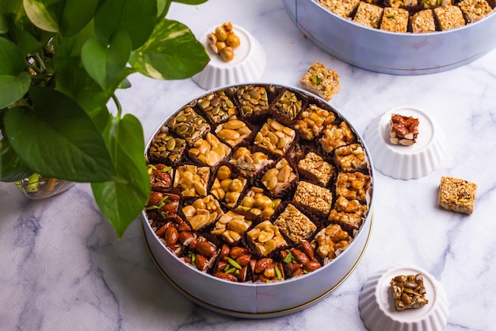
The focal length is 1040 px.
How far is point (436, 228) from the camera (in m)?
1.064
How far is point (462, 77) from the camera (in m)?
1.164
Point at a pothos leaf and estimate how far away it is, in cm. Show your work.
Position in the image: (126, 176)
Opposite edges: (120, 236), (129, 114)
Apparent size = sqrt((129 - 120)^2 + (236 - 114)^2) = 122 px
Actual size ≈ 9.2 cm
Distance from the camera = focal length * actual size / apparent size = 1040 * 9.2 / 122 = 78.4 cm
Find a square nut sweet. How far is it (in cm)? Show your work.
Position in the image: (321, 81)
Opposite edges: (307, 72), (338, 91)
Apparent size = sqrt((338 - 307)^2 + (91 - 72)^2) = 36 px
Actual size ≈ 4.0 cm
Distance from the camera = focal length * actual size / apparent size = 1040 * 4.0 / 36 = 115.6 cm
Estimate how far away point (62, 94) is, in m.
0.773
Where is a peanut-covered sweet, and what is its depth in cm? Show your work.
Position in the image: (265, 238)
Opposite edges: (246, 232), (287, 244)
Apparent size = sqrt((287 - 246)^2 + (244 - 232)^2) = 43 px
Actual size ≈ 4.0 cm
Distance from the camera = focal length * actual size / apparent size = 1040 * 4.0 / 43 = 96.7 cm
